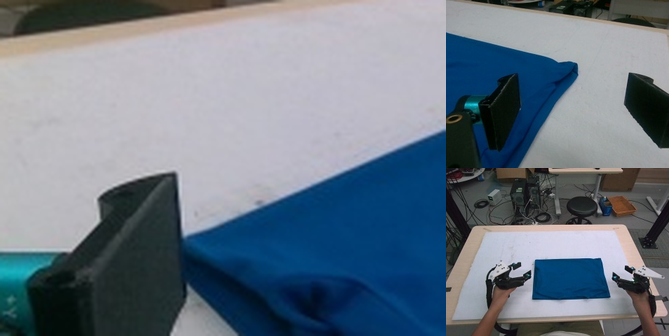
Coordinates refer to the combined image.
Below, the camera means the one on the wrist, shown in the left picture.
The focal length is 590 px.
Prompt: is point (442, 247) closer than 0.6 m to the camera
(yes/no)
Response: yes

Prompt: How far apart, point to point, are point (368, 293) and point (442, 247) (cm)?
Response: 7.5

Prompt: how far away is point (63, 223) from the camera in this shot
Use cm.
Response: 25.3

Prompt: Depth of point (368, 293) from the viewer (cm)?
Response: 18.3

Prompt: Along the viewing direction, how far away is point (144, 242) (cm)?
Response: 9.3

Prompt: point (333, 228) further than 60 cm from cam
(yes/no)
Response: no

